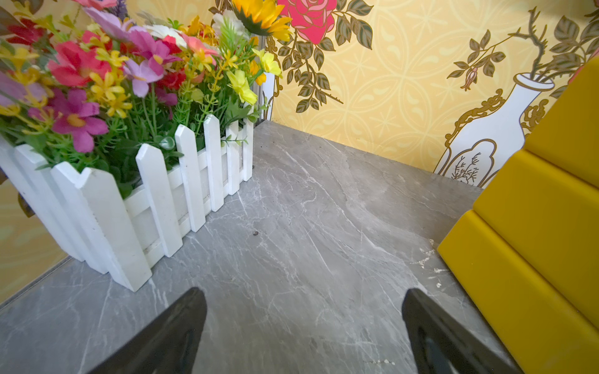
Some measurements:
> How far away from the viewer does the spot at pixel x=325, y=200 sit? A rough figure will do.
33 cm
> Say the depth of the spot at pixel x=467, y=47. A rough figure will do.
38 cm
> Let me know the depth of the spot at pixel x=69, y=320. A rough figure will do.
17 cm
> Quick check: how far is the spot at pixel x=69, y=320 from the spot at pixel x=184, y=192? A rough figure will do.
12 cm
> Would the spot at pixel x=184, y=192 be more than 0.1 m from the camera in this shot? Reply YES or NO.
YES
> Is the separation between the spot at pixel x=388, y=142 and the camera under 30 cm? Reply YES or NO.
NO
